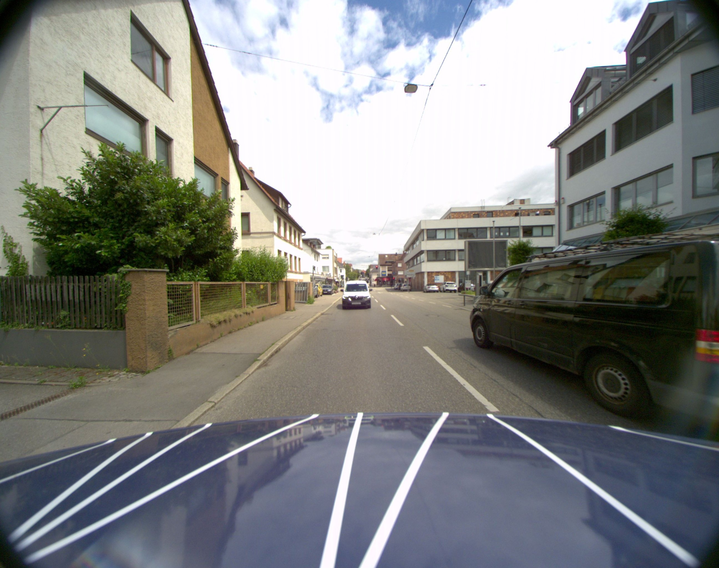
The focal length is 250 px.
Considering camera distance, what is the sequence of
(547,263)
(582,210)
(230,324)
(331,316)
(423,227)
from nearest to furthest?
(547,263) → (230,324) → (331,316) → (582,210) → (423,227)

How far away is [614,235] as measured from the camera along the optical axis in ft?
28.6

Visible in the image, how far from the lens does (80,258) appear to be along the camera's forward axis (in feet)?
15.0

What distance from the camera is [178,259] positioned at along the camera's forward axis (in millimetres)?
5483

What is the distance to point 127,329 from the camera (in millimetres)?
4197

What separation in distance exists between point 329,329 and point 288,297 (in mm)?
5168

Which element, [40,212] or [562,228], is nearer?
[40,212]

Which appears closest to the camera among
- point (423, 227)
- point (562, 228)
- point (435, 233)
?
point (562, 228)

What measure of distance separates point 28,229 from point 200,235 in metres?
3.00

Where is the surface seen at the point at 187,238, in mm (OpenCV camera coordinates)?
(-4303, -1190, 6271)

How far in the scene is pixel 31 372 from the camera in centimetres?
404

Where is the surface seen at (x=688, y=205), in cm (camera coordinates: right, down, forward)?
(1269, -315, 976)

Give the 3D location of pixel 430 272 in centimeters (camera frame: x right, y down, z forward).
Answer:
(1189, -240, 4334)

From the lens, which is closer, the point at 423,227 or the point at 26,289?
the point at 26,289

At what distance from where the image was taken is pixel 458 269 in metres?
42.4

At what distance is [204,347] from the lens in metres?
5.95

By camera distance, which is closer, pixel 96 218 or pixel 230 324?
pixel 96 218

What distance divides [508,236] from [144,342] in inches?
1975

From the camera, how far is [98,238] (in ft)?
15.1

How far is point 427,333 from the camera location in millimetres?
8322

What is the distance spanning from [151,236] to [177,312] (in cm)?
198

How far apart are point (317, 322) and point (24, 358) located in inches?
309

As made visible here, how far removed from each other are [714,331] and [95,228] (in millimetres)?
8274
